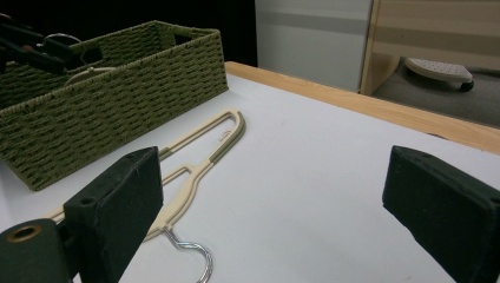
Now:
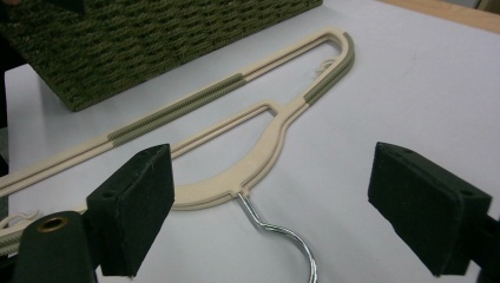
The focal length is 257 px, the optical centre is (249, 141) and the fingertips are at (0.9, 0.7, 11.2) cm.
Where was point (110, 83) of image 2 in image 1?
[66, 165]
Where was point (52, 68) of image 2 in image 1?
[15, 156]
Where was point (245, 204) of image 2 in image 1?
[169, 234]
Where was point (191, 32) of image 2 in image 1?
[130, 121]
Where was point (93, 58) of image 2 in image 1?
[53, 149]
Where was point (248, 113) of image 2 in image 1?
[172, 175]
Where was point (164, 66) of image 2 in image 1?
[110, 147]
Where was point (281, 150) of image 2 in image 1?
[194, 196]
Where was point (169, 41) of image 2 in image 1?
[113, 130]
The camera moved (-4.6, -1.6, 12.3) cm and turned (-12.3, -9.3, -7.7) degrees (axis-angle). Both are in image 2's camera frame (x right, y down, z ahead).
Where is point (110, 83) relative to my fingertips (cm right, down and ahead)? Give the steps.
Match in image 1: (66, 165)
Lens distortion: small
Corrected for the turn = (66, 165) rotated by (12.3, 9.3, 7.7) degrees = (123, 90)
Shift in x = 123 - 110 = 13 px
Pixels from centre = 123 - 249 = -126 px
Depth = (focal length * move right - pixels from centre * move ahead) / shift = (257 * (-4.6) - (-126) * 12.3) / 13 = (-1182.2 - (-1549.8)) / 13 = 367.6 / 13 = 28.3 cm
Right of the camera ~ -15.5 cm
Down from the camera ~ -6.5 cm
From the fingertips = (right, down, depth) - fingertips = (-15.5, -6.5, 28.3) - (0.9, 0.7, 11.2) = (-16.4, -7.2, 17.1) cm
Between the fingers? no
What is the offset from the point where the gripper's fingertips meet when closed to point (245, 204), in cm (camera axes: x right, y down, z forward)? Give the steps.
Match in image 1: (169, 234)
Lens distortion: small
Corrected for the turn = (169, 234) rotated by (12.3, 9.3, 7.7) degrees = (208, 165)
Shift in y = 165 - 204 = -39 px
Pixels from centre = 165 - 141 = 24 px
Depth = (focal length * move down - pixels from centre * move ahead) / shift = (257 * (-1.6) - 24 * 12.3) / (-39) = (-411.2 - 295.2) / (-39) = -706.4 / (-39) = 18.1 cm
Right of the camera = (x - centre x) * depth / focal length = (245 - 249) * 18.1 / 257 = -0.3 cm
Down from the camera = (y - centre y) * depth / focal length = (204 - 141) * 18.1 / 257 = 4.4 cm
From the fingertips = (right, down, depth) - fingertips = (-0.3, 4.4, 18.1) - (0.9, 0.7, 11.2) = (-1.2, 3.7, 6.9) cm
Between the fingers? no
